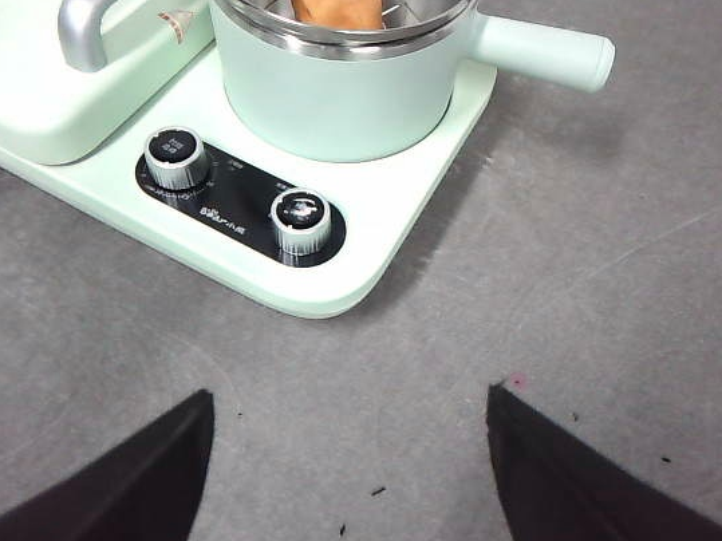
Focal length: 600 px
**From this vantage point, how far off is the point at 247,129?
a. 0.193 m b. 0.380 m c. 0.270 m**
b

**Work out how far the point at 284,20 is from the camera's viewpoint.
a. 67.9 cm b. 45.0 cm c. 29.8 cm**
c

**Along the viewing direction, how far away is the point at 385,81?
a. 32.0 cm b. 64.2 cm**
a

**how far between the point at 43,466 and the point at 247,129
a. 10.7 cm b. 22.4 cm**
b

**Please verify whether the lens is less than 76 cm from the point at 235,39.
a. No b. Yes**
b

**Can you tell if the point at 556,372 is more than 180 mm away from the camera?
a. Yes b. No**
a

